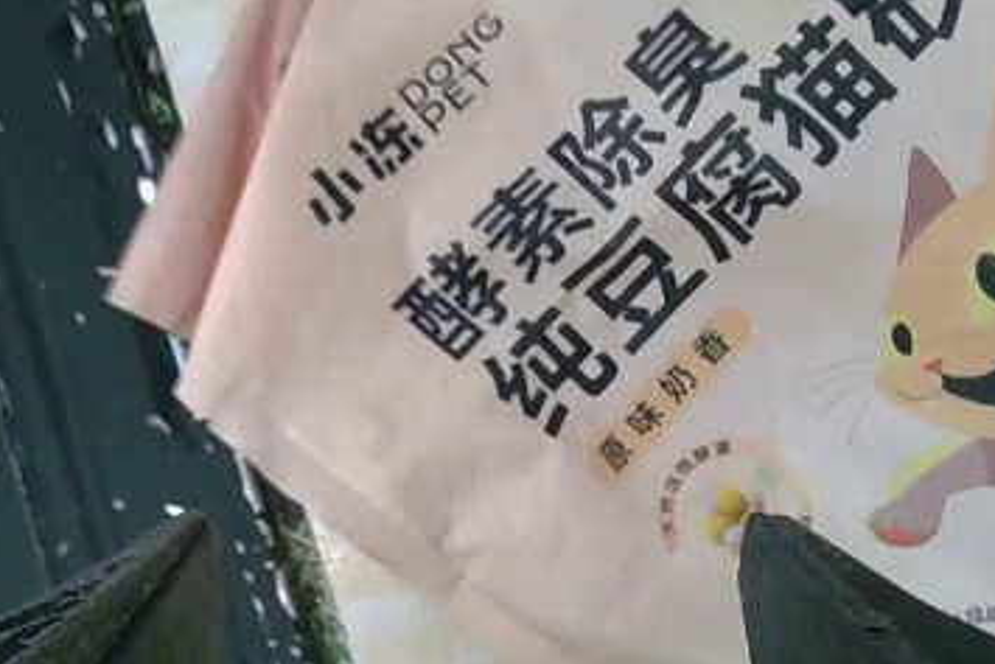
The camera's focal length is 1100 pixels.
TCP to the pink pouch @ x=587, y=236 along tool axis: 4.4 in.
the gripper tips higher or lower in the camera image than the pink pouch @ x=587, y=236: Lower.
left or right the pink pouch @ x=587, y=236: Right.
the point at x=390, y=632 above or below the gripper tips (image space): Below.
